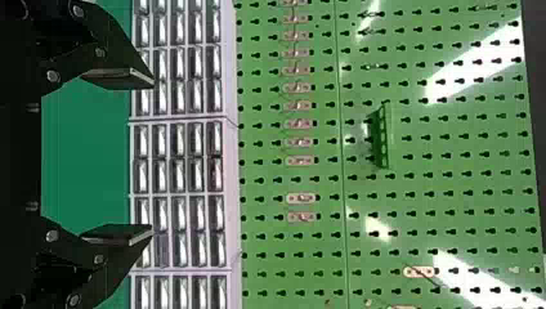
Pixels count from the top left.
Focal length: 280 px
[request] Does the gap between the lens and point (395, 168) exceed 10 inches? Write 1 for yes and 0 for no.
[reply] 1
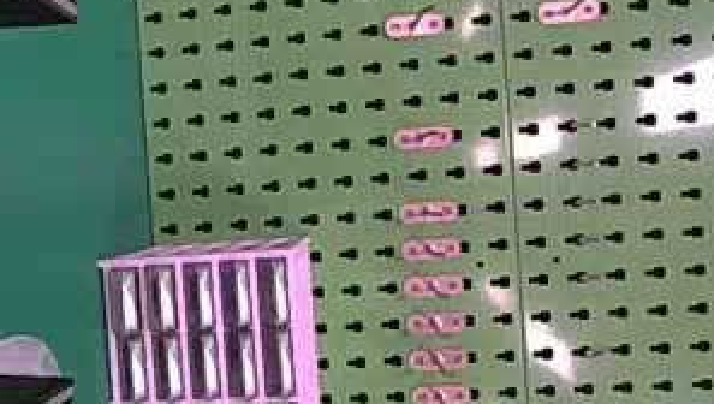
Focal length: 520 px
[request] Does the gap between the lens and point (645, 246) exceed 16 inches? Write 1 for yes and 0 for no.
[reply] 1
